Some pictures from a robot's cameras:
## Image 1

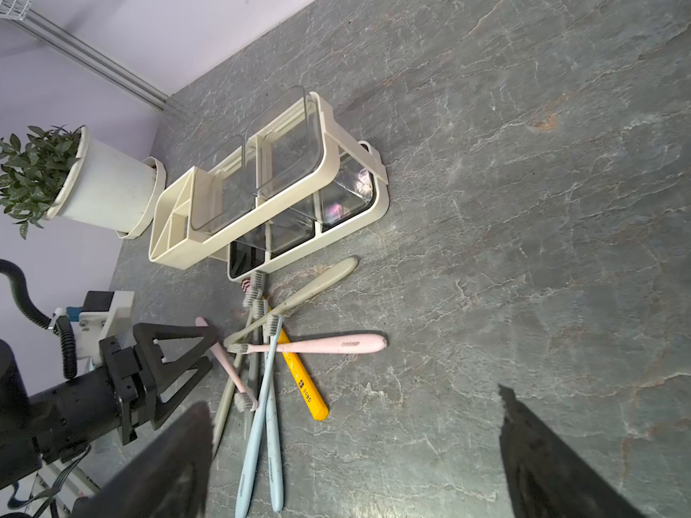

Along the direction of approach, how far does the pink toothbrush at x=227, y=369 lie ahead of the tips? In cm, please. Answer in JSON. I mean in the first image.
{"answer_cm": 20.7}

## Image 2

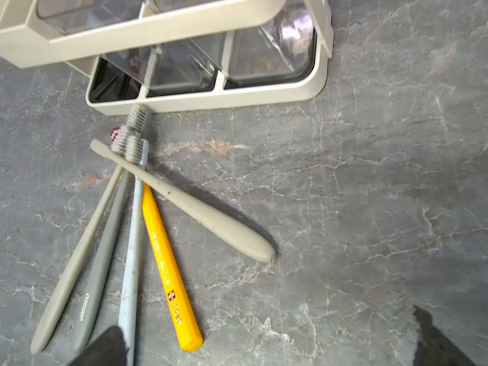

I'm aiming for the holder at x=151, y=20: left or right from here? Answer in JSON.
{"answer": "left"}

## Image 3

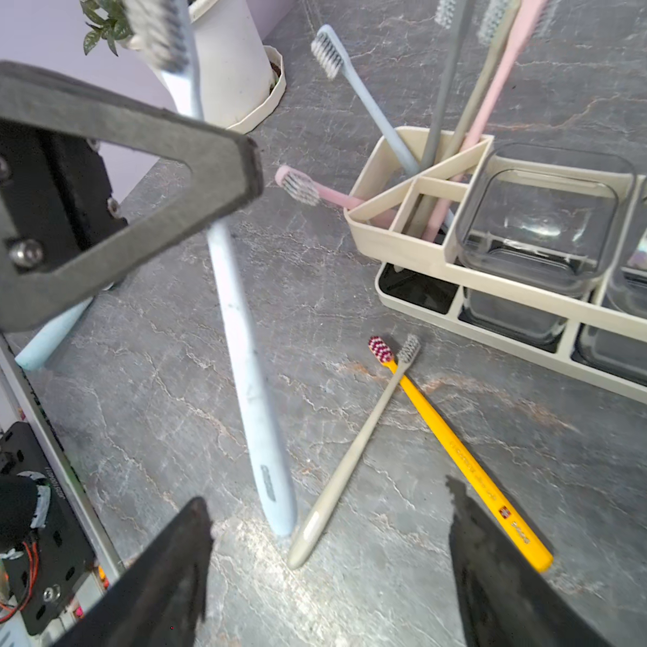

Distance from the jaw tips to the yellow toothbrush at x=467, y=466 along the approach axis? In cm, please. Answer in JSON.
{"answer_cm": 11.8}

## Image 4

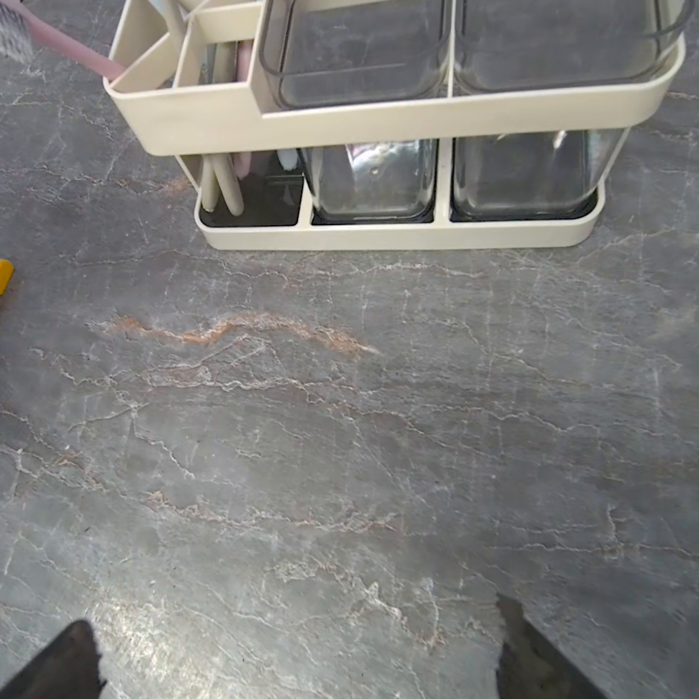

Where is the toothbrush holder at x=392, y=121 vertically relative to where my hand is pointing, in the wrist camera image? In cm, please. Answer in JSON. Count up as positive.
{"up_cm": 8.8}

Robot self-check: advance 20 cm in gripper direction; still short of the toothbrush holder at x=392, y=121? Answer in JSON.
{"answer": false}

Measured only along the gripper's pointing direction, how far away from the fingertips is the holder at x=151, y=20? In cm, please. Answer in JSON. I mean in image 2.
{"answer_cm": 12.8}

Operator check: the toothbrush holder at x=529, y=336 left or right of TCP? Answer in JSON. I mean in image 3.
{"answer": "right"}

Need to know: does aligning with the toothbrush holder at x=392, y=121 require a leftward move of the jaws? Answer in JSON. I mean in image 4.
{"answer": false}

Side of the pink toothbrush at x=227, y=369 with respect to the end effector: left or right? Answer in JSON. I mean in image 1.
{"answer": "left"}

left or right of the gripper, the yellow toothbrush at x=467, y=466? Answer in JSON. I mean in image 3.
{"answer": "right"}

